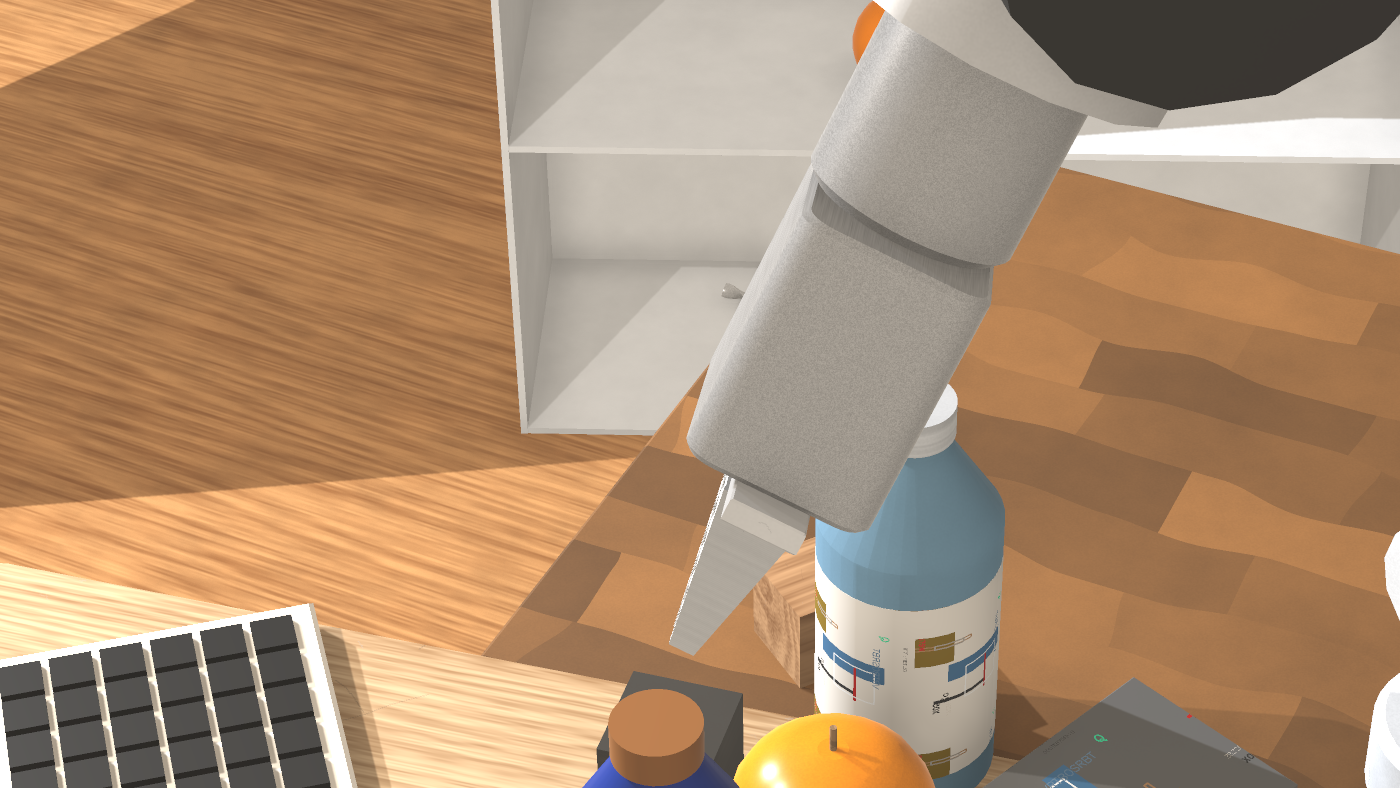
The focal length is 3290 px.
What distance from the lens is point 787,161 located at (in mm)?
2734

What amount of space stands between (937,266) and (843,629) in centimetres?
42.3

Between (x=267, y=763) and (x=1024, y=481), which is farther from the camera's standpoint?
(x=1024, y=481)

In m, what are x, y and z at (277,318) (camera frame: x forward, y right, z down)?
(2.761, -0.355, -0.063)

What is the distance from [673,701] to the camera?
1034 millimetres

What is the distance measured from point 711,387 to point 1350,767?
52.7 centimetres

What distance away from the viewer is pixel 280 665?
1.228 m

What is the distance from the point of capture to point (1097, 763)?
3.821 ft

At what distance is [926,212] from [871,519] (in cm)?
7.3

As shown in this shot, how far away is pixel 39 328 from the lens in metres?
2.756

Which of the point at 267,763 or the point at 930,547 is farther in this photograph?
the point at 267,763

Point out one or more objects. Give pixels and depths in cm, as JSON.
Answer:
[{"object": "bottle", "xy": [918, 608], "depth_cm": 112.4}]

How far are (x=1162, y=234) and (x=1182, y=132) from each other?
1019mm

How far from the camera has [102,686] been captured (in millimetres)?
1225

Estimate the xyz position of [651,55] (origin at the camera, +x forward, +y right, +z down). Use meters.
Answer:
(2.554, -0.038, -0.263)

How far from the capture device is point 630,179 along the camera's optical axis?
9.034 ft

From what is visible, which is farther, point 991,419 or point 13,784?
point 991,419

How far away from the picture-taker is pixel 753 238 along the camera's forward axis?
2785mm
